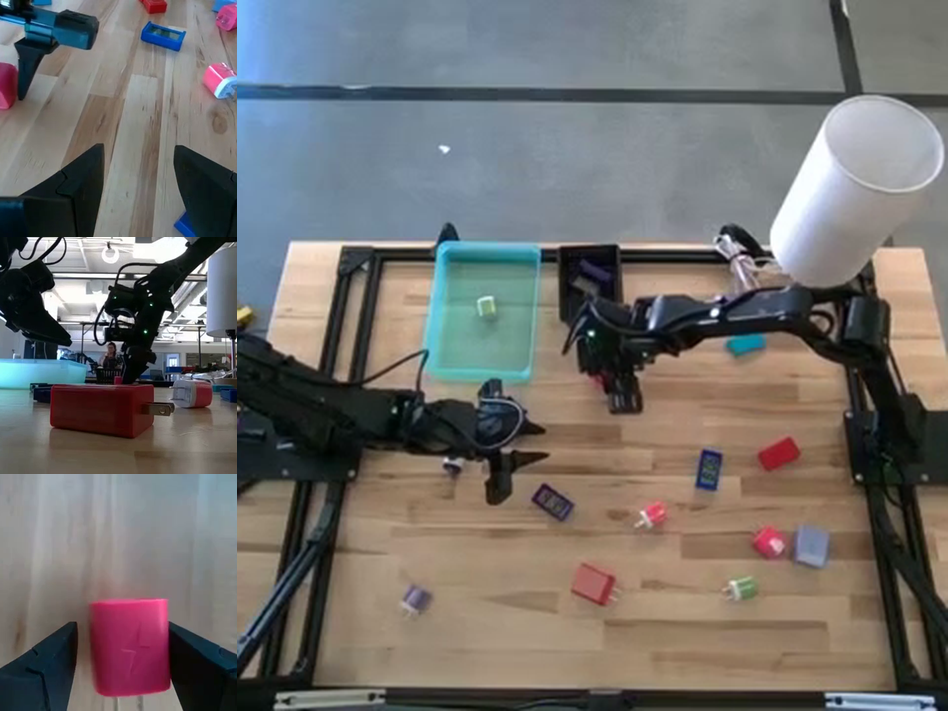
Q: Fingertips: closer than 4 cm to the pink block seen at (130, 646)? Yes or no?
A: yes
